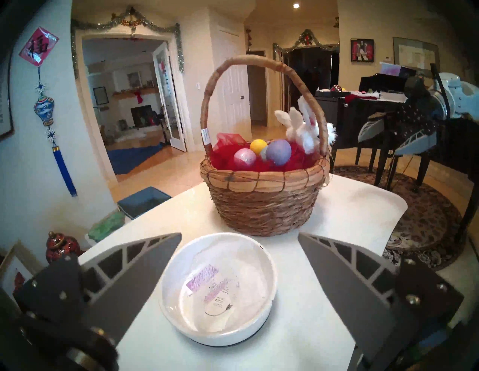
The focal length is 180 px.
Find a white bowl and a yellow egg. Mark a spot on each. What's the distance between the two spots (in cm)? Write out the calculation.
White bowl: pixel (218, 281), depth: about 23.7 cm
Yellow egg: pixel (256, 146), depth: about 35.8 cm
Difference in the image plane: about 21.6 cm
Depth difference = 35.8 - 23.7 = 12.1 cm
Distance = sqrt(difference in the image plane^2 + depth difference^2) = sqrt(21.6^2 + 12.1^2) = 24.8 cm
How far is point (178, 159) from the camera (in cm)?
326.4
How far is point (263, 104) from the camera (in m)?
4.654
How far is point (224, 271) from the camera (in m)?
0.248
